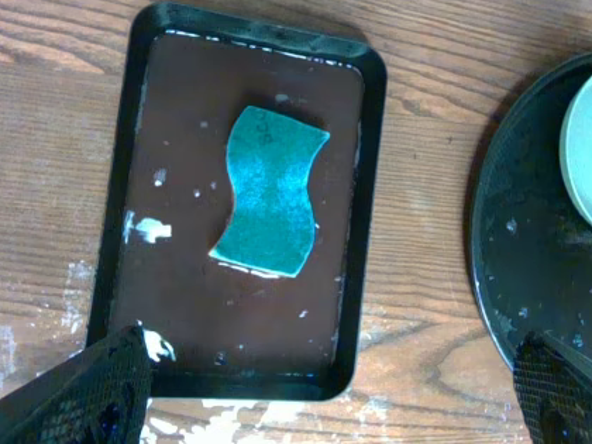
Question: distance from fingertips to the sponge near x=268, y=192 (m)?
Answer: about 0.257 meters

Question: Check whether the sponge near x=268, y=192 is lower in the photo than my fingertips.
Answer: no

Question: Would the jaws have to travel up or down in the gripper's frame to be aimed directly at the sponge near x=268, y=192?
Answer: down

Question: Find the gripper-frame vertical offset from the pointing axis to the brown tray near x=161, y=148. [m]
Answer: 0.052 meters down

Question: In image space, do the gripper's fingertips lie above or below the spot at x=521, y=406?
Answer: above

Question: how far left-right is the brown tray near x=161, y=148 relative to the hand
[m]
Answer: 0.130 meters left

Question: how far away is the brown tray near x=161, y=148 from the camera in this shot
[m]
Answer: about 0.347 meters

